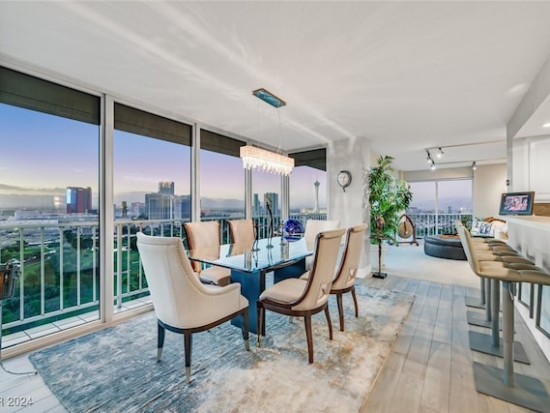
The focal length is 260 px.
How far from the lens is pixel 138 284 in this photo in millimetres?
3445

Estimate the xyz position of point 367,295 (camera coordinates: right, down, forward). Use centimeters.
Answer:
(128, 122, 344)

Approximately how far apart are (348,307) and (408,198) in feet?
8.77

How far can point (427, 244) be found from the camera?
6.11m

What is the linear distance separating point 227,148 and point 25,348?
3234mm

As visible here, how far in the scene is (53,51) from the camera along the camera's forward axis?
211 cm

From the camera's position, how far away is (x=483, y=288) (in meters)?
2.96

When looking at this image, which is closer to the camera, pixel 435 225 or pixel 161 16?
pixel 161 16

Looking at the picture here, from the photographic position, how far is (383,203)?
448cm

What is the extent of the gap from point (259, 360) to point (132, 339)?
1.27 meters

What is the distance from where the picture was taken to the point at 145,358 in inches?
83.6

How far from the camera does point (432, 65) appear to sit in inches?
82.9

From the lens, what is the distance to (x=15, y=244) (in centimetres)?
253

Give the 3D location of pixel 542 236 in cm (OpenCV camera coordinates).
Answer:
(240, 27, 216)

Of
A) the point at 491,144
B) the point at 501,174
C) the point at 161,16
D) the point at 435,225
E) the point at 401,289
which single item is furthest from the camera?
the point at 435,225

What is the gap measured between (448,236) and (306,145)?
13.9 ft

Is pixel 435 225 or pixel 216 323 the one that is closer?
pixel 216 323

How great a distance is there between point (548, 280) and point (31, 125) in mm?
4252

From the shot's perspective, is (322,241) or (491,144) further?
(491,144)

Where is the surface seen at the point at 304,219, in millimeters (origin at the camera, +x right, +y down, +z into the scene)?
(711, 292, 5898)

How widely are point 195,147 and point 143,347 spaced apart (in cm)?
249

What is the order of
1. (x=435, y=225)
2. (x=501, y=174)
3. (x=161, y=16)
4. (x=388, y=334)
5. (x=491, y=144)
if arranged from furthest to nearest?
(x=435, y=225), (x=501, y=174), (x=491, y=144), (x=388, y=334), (x=161, y=16)

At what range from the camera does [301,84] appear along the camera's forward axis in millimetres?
2511
